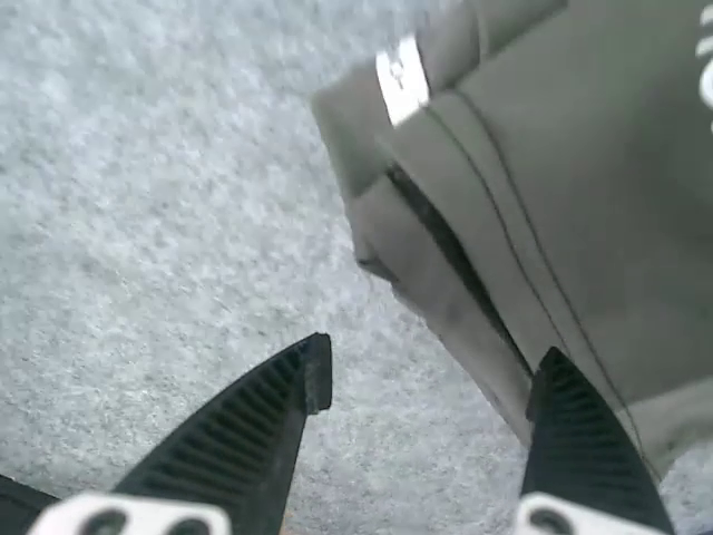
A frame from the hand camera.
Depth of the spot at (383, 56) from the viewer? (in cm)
~12.6 cm
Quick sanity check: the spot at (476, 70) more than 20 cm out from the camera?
no
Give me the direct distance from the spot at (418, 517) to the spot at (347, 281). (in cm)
~12.4 cm
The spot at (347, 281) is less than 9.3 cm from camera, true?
no
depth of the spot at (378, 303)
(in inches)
~6.5 in
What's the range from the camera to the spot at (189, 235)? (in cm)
~15.6 cm
